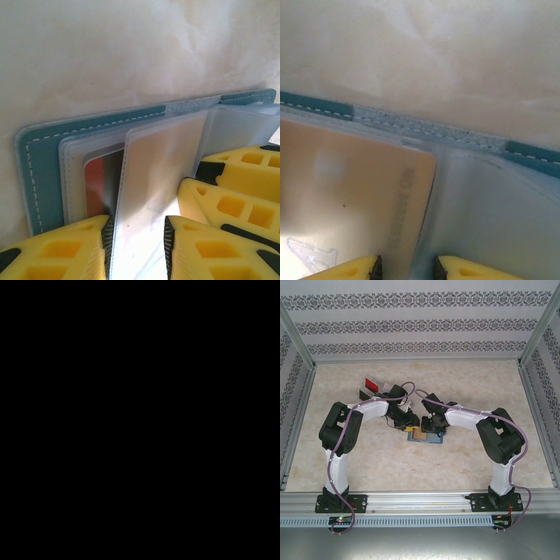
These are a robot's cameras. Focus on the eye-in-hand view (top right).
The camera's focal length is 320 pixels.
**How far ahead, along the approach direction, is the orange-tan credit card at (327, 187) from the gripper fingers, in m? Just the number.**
0.008

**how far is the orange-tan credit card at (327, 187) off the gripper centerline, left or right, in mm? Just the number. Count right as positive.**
-24

